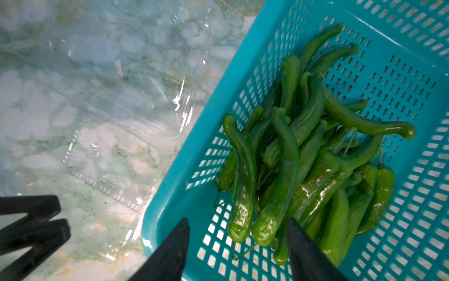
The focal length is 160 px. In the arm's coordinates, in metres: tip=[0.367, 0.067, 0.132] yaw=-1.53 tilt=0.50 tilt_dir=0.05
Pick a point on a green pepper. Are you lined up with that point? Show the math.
Green pepper: at (225, 177)
Spot straight below the gripper: (232, 204)
Offset right in the image ~ -0.008 m
Offset up in the image ~ 0.013 m
Image right, in the arm's axes = (cos(yaw), sin(yaw)) = (cos(-1.53), sin(-1.53)) = (0.041, -0.999)
Image up, in the arm's axes = (-sin(yaw), cos(yaw)) = (0.999, 0.041)
Move = offset right * image right + offset up * image up = -0.008 * (0.041, -0.999) + 0.013 * (0.999, 0.041) = (0.013, 0.009) m
New position = tip + move = (0.367, 0.067) + (0.013, 0.009) = (0.380, 0.076) m
Length of the move = sqrt(0.013**2 + 0.009**2) = 0.016 m
Lined up (within 0.02 m)? 0.016 < 0.02, so yes
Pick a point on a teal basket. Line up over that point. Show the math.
Teal basket: at (395, 73)
Spot straight below the gripper: (232, 204)
Offset right in the image ~ 0.218 m
Offset up in the image ~ 0.138 m
Image right, in the arm's axes = (cos(yaw), sin(yaw)) = (cos(-1.53), sin(-1.53)) = (0.041, -0.999)
Image up, in the arm's axes = (-sin(yaw), cos(yaw)) = (0.999, 0.041)
Move = offset right * image right + offset up * image up = 0.218 * (0.041, -0.999) + 0.138 * (0.999, 0.041) = (0.147, -0.212) m
New position = tip + move = (0.367, 0.067) + (0.147, -0.212) = (0.514, -0.145) m
Length of the move = sqrt(0.147**2 + (-0.212)**2) = 0.258 m
Already lined up (within 0.02 m)? 0.258 >= 0.02, so no
